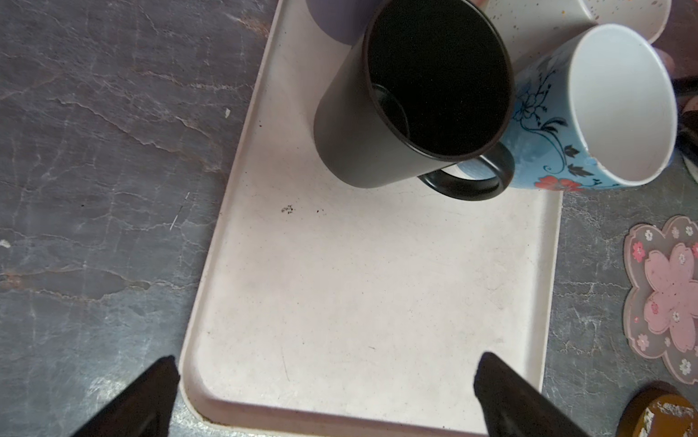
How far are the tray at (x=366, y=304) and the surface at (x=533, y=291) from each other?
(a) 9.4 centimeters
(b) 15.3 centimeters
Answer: b
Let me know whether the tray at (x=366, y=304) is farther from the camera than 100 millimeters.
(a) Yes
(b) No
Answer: a
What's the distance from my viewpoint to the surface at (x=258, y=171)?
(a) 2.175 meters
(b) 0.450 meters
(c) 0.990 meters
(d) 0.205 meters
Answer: d
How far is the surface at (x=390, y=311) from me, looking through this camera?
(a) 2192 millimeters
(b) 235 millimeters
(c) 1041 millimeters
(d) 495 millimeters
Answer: b
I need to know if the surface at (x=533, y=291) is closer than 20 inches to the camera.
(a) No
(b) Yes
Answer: b
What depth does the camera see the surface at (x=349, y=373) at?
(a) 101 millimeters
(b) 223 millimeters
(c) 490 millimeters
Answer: b
